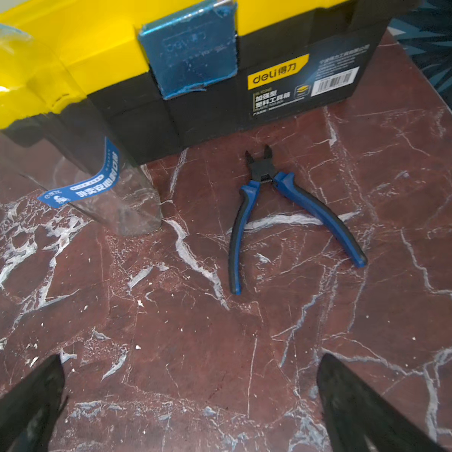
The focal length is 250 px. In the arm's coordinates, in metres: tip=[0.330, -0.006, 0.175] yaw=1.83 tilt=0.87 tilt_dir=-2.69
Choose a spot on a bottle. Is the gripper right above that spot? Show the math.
Bottle: at (17, 107)
Where the gripper would land: (227, 348)
Gap right in the picture ≈ -0.082 m
Gap up in the picture ≈ 0.107 m
Picture right, in the arm's axes = (cos(yaw), sin(yaw)) = (cos(1.83), sin(1.83)) = (-0.256, 0.967)
Picture up, in the arm's axes = (-sin(yaw), cos(yaw)) = (-0.967, -0.256)
Move = gap right * picture right + gap up * picture up = -0.082 * (-0.256, 0.967) + 0.107 * (-0.967, -0.256) = (-0.082, -0.107) m
New position = tip + move = (0.330, -0.006) + (-0.082, -0.107) = (0.248, -0.113) m
Distance to move = sqrt((-0.082)^2 + (-0.107)^2) = 0.135 m
Lined up (within 0.02 m)? 0.135 >= 0.02, so no
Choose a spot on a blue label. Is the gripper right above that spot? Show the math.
Blue label: at (103, 181)
Where the gripper would land: (227, 348)
Gap right in the picture ≈ -0.075 m
Gap up in the picture ≈ 0.107 m
Picture right, in the arm's axes = (cos(yaw), sin(yaw)) = (cos(1.83), sin(1.83)) = (-0.256, 0.967)
Picture up, in the arm's axes = (-sin(yaw), cos(yaw)) = (-0.967, -0.256)
Move = gap right * picture right + gap up * picture up = -0.075 * (-0.256, 0.967) + 0.107 * (-0.967, -0.256) = (-0.084, -0.100) m
New position = tip + move = (0.330, -0.006) + (-0.084, -0.100) = (0.246, -0.106) m
Distance to move = sqrt((-0.084)^2 + (-0.100)^2) = 0.131 m
Lined up (within 0.02 m)? 0.131 >= 0.02, so no
